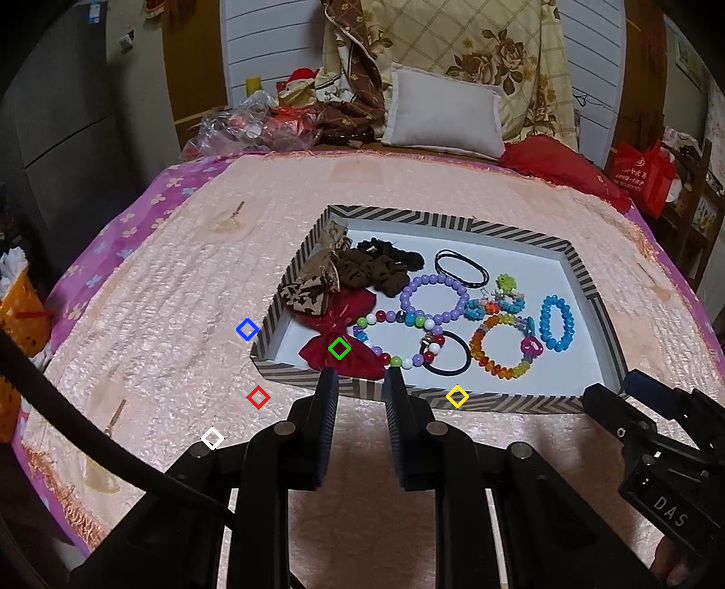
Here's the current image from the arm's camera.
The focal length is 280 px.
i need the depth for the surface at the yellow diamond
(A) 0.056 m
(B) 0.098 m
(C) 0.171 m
(C)
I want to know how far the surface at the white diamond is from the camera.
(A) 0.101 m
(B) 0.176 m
(B)
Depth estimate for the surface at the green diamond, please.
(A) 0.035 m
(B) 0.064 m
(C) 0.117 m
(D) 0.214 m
(D)
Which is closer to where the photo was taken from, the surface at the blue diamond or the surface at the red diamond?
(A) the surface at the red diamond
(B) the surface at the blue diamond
(A)
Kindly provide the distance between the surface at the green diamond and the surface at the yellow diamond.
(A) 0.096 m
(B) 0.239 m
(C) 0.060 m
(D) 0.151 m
(A)
